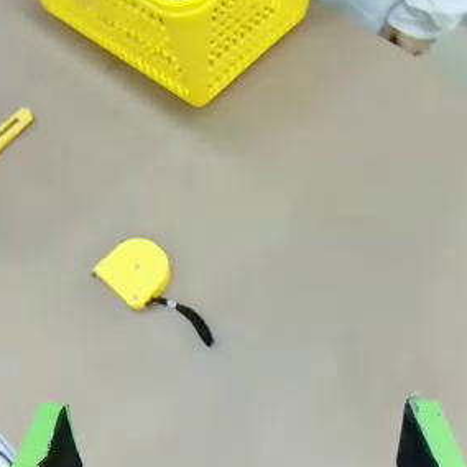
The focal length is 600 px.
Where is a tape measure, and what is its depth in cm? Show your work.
Location: (135, 273)
Opposite edges: (113, 248), (213, 339)
Apparent span = √((213 - 113)² + (339 - 248)²) = 135 px
Actual span ≈ 12.4 cm
Distance = focal length · actual span / apparent span = 600 · 12.4 / 135 = 55.1 cm
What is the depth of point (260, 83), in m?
0.647
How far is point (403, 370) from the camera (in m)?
0.504
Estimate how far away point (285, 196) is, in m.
0.585
